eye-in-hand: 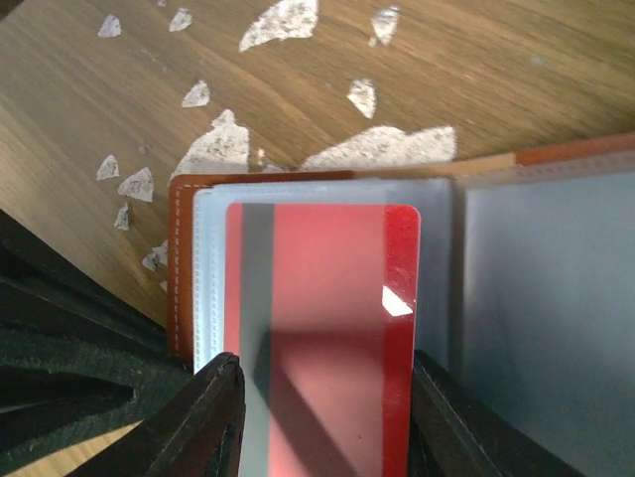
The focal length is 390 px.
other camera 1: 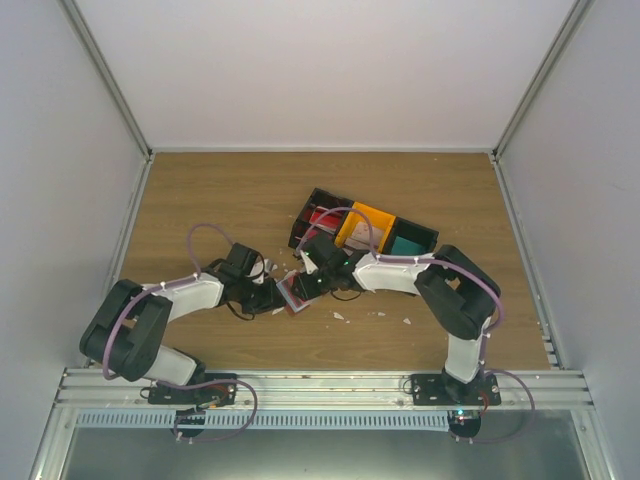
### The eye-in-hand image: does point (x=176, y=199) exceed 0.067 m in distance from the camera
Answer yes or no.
yes

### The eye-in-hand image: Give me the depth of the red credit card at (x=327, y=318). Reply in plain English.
The distance from the camera to the red credit card at (x=327, y=318) is 0.086 m.

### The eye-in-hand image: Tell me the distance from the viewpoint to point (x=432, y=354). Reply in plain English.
The scene depth at point (x=432, y=354) is 0.092 m.

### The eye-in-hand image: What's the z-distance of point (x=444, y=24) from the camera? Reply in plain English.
The scene depth at point (x=444, y=24) is 0.095 m.

